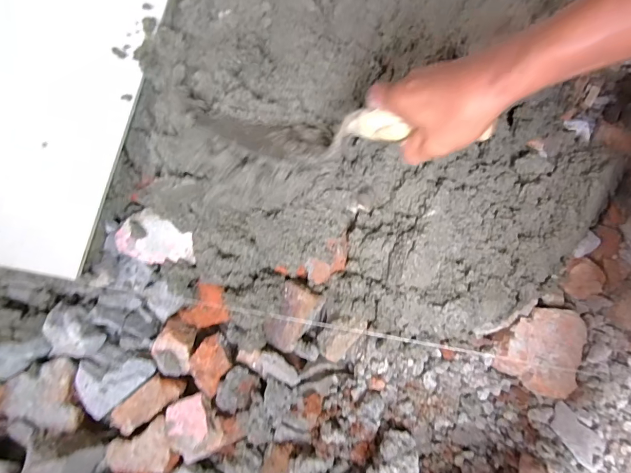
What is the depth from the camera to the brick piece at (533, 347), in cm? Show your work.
Opposite edges: (494, 342), (586, 342)
Physical size across the line of sight ≈ 9.9 cm
Size in pixels = 586 − 494 = 92 px
Focal length ≈ 390 px
Distance = focal length × physical size ÷ size in pixels = 390 × 9.9 ÷ 92 = 42.0 cm
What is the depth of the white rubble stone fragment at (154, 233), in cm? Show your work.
Opposite edges: (116, 230), (195, 263)
Physical size across the line of sight ≈ 9.6 cm
Size in pixels = √((195 − 116)² + (263 − 230)²) = 86 px
Distance = focal length × physical size ÷ size in pixels = 390 × 9.6 ÷ 86 = 43.5 cm
